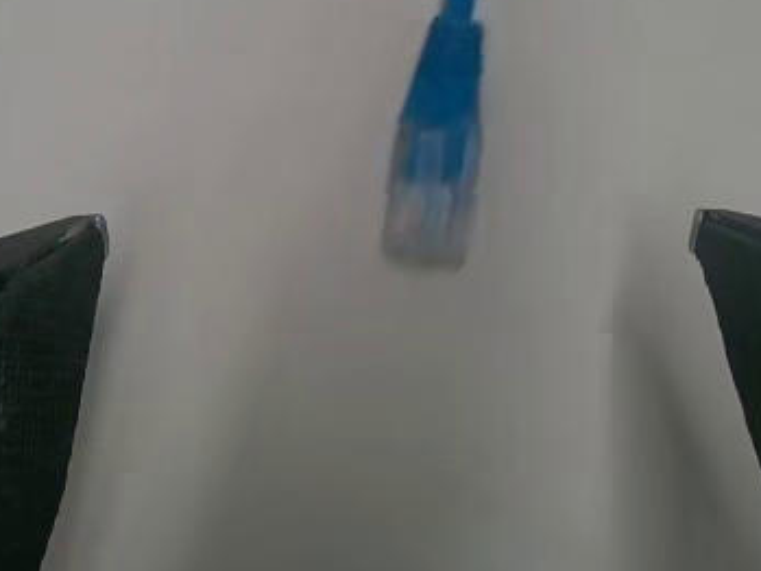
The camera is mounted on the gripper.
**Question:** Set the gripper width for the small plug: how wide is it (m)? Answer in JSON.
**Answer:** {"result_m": 0.012}

